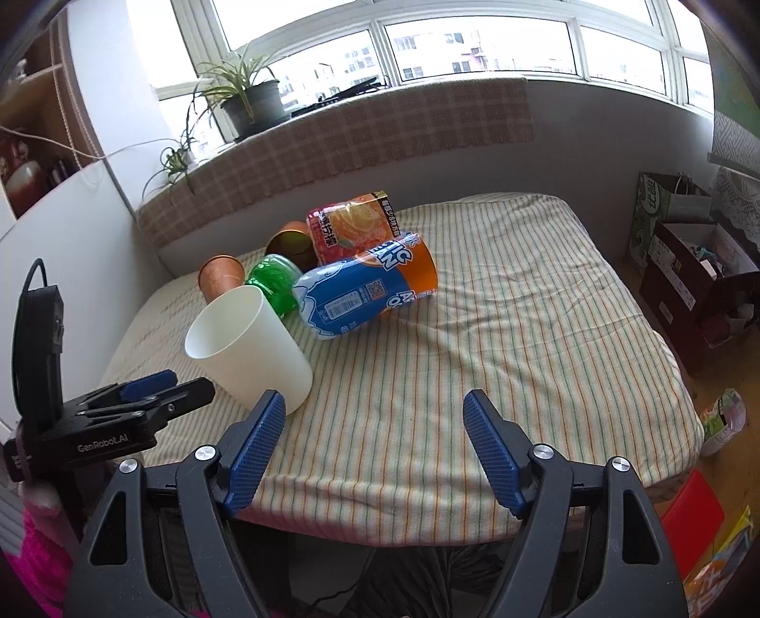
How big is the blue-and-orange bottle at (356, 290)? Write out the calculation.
Actual size ~ 12.4 cm
Endpoints: (300, 313), (434, 260)
Size in the image = sqrt((434 - 300)**2 + (313 - 260)**2) = 144 px
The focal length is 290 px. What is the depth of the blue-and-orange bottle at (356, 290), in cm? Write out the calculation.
Depth = focal length * actual size / size in the image = 290 * 12.4 / 144 = 25.0 cm
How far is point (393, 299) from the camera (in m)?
0.258
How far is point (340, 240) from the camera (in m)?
0.305
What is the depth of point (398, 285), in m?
0.251
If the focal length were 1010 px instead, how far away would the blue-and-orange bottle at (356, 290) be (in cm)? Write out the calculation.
Depth = focal length * actual size / size in the image = 1010 * 12.4 / 144 = 87.0 cm
